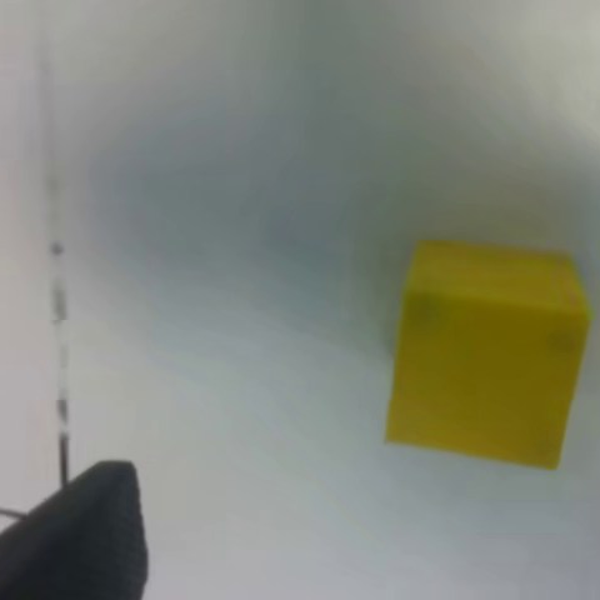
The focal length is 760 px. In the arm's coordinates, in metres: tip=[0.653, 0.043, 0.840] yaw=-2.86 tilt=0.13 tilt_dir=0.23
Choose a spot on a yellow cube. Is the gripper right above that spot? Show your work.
Yellow cube: at (495, 318)
Where the gripper would land: (436, 352)
Error right in the picture ≈ 0.013 m
Error up in the picture ≈ 0.009 m
Picture right, in the arm's axes = (cos(yaw), sin(yaw)) = (cos(-2.86), sin(-2.86)) = (-0.961, -0.278)
Picture up, in the arm's axes = (-sin(yaw), cos(yaw)) = (0.278, -0.961)
Move = error right · picture right + error up · picture up = 0.013 · (-0.961, -0.278) + 0.009 · (0.278, -0.961) = (-0.010, -0.012) m
New position = tip + move = (0.653, 0.043) + (-0.010, -0.012) = (0.643, 0.031) m
Distance to move = √((-0.010)² + (-0.012)²) = 0.016 m
Lined up (within 0.02 m)? 0.016 < 0.02, so yes
